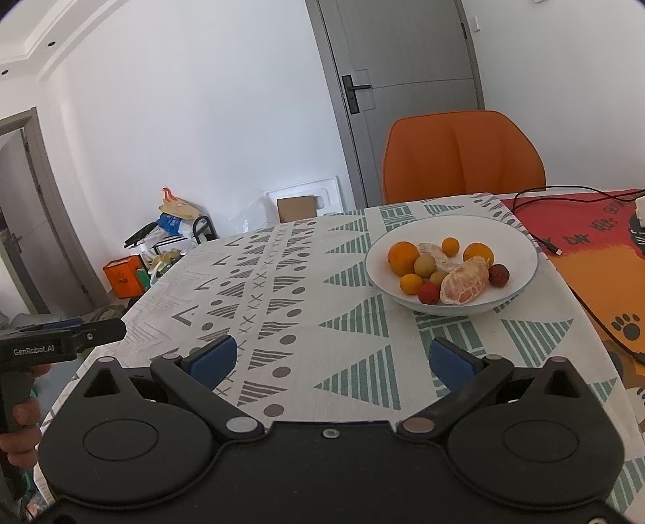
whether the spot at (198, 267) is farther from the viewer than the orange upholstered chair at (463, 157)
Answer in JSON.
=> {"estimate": false}
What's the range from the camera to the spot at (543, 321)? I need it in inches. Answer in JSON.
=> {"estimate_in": 9.6}
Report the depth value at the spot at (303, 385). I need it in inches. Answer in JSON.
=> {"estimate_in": 10.3}
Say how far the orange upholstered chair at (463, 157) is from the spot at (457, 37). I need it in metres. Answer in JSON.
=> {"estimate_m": 1.158}
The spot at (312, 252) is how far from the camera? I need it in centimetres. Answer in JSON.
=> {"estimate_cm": 48.8}
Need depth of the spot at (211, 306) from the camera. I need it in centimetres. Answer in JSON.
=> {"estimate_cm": 41.2}
